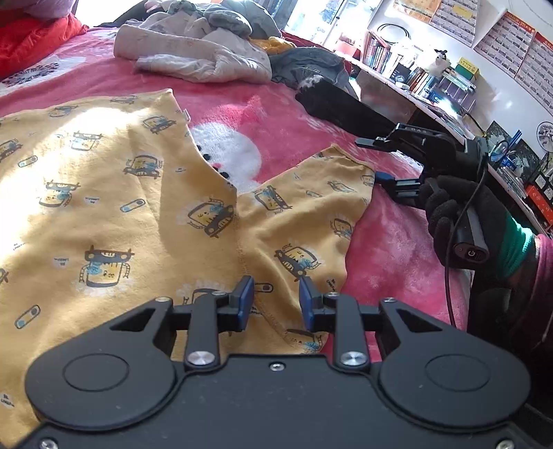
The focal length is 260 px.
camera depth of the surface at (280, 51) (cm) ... 52
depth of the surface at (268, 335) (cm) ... 15
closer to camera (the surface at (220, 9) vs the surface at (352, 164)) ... surface at (352, 164)
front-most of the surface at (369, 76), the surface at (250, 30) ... surface at (250, 30)
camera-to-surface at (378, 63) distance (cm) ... 138
